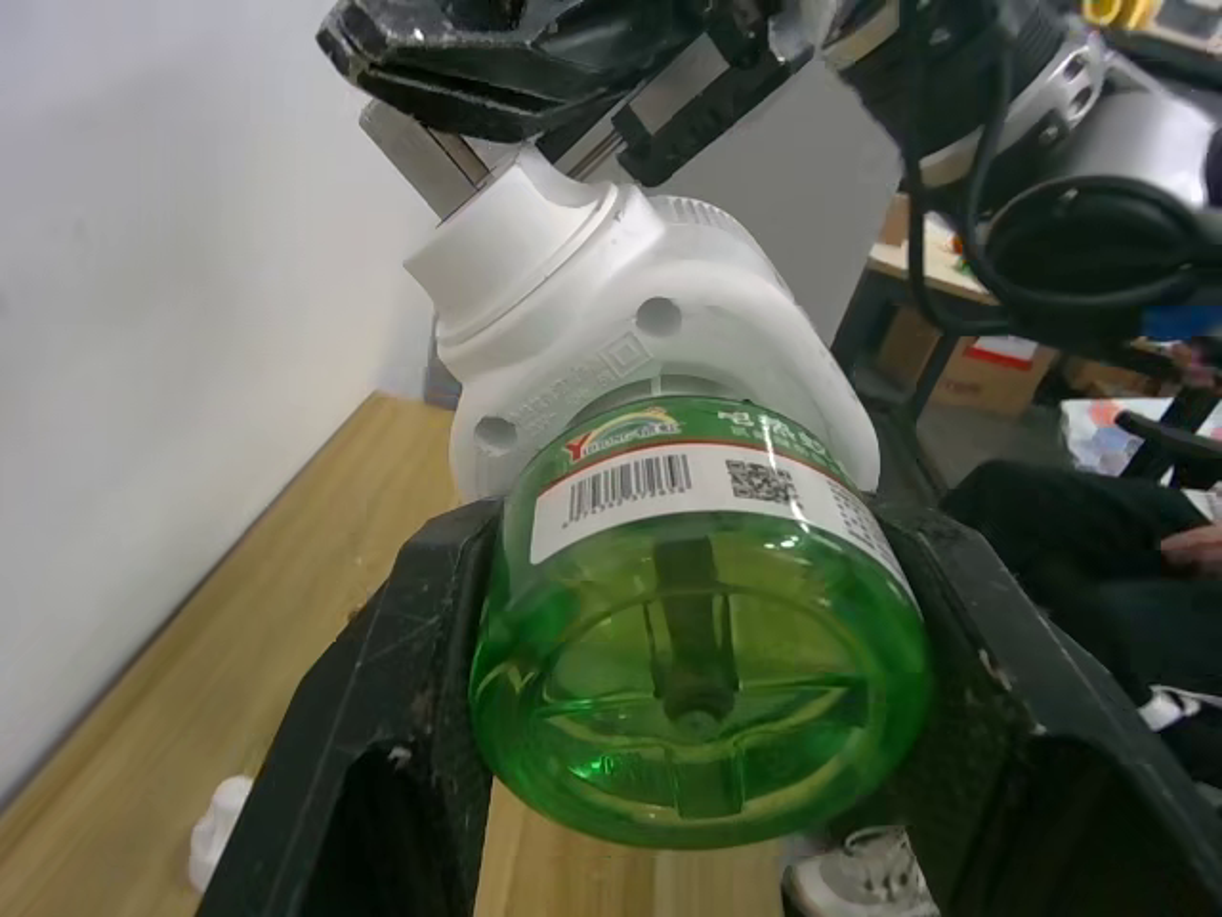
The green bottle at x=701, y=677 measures 4cm across.
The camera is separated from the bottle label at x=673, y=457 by 7cm.
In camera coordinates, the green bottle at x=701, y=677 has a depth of 7cm.
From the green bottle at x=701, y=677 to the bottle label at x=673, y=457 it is 2cm.
